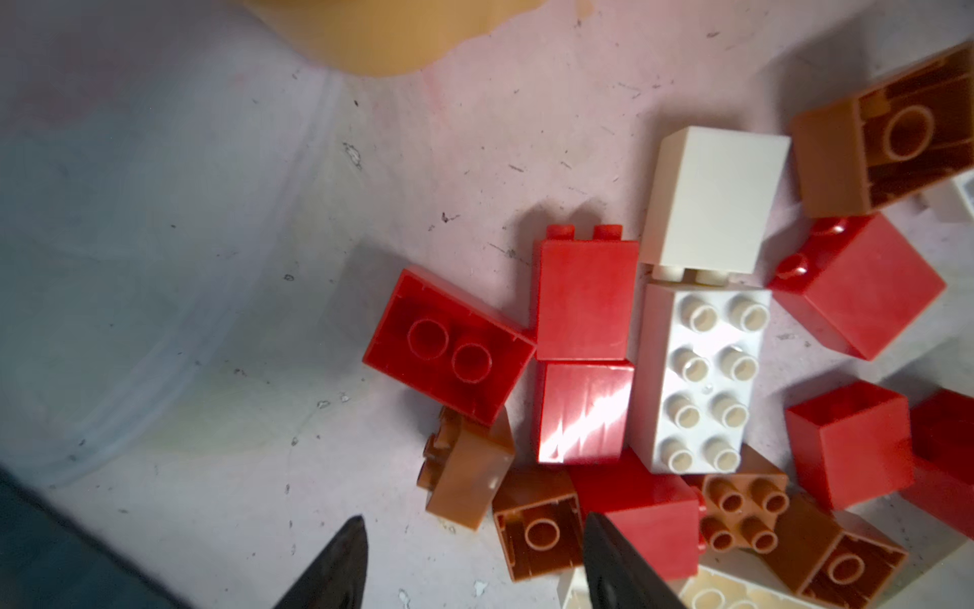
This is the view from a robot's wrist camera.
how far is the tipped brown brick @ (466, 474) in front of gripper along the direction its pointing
20 millimetres.
